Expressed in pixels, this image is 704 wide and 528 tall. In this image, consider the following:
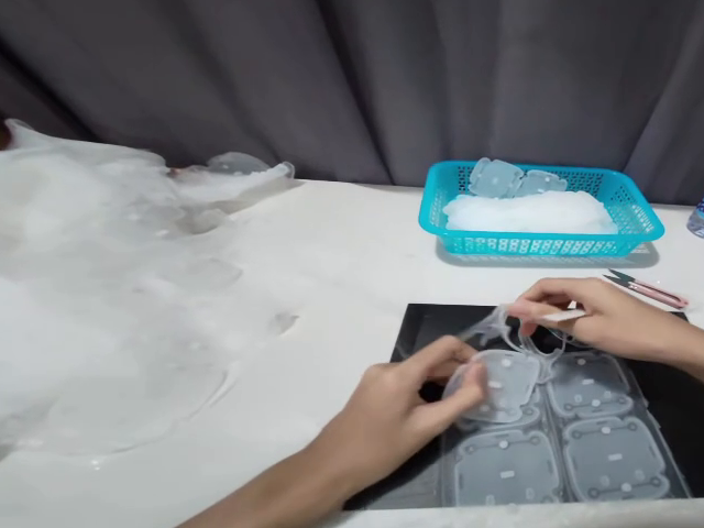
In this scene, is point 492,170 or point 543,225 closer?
point 543,225

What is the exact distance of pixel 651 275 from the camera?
322 mm

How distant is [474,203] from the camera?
44.4 centimetres

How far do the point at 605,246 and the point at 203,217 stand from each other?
0.455m

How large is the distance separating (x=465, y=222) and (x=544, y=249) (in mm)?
119

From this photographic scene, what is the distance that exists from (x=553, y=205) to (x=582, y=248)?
0.291 ft

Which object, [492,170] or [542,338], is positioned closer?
[542,338]

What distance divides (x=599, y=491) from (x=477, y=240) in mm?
309

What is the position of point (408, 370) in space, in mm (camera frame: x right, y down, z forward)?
(30, 88, 229)

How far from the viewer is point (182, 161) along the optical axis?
2.136 feet

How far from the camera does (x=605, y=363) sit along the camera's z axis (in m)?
0.254

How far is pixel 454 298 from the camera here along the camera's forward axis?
36.4cm

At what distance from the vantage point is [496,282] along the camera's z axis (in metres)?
0.377

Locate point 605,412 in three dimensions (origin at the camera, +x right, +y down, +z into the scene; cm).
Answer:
(18.4, 16.1, 22.6)

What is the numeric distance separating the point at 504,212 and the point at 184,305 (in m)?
0.332

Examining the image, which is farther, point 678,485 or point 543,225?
point 543,225

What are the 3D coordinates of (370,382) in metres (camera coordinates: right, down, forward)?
(0.009, 0.097, 0.237)

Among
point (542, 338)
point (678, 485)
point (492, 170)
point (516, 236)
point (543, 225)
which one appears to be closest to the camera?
point (678, 485)

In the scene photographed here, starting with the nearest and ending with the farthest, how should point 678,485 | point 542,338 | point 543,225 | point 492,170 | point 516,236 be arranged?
point 678,485 < point 542,338 < point 516,236 < point 543,225 < point 492,170

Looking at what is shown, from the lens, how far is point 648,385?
0.228 meters

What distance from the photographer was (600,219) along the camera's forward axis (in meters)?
0.380

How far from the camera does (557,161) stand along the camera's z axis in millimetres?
432

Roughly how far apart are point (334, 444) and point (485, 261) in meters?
0.273
